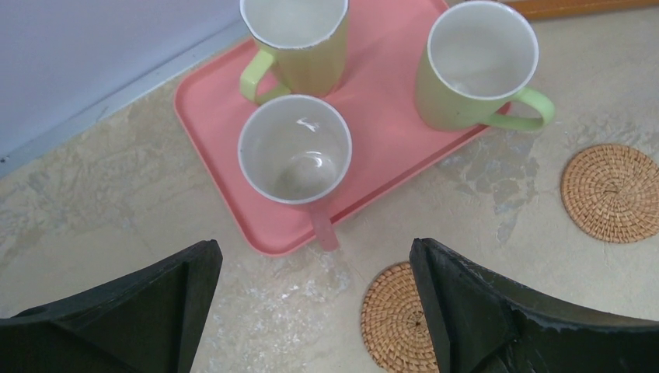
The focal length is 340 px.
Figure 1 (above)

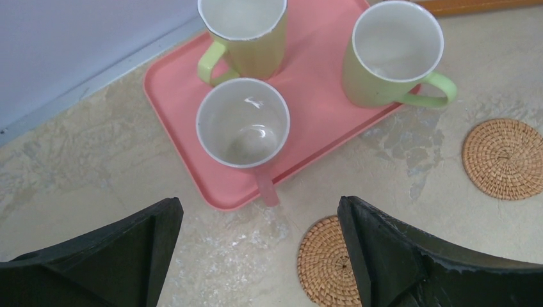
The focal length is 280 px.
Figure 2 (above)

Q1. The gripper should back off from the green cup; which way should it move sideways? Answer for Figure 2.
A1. left

